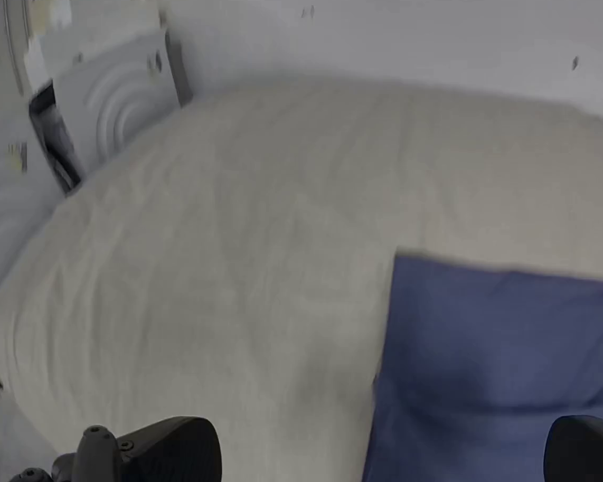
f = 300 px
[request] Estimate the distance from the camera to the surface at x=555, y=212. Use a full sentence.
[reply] Measured from the camera, the surface at x=555, y=212 is 335 millimetres away.
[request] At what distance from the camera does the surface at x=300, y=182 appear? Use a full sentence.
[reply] The distance between the lens and the surface at x=300, y=182 is 475 millimetres.
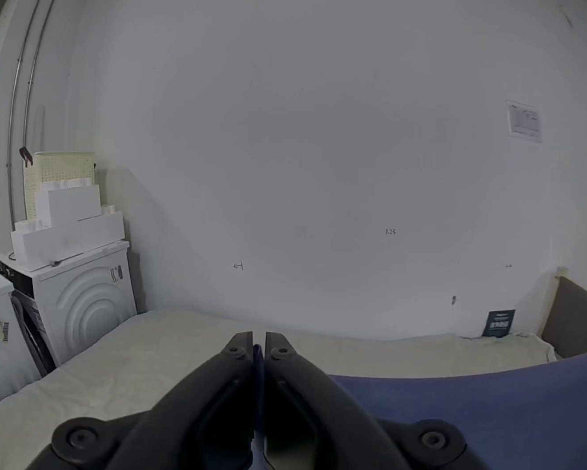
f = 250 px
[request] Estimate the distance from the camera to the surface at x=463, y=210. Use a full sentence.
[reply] Measured from the camera, the surface at x=463, y=210 is 869 millimetres away.
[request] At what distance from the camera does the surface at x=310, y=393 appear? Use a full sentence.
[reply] The distance between the lens and the surface at x=310, y=393 is 68 millimetres.
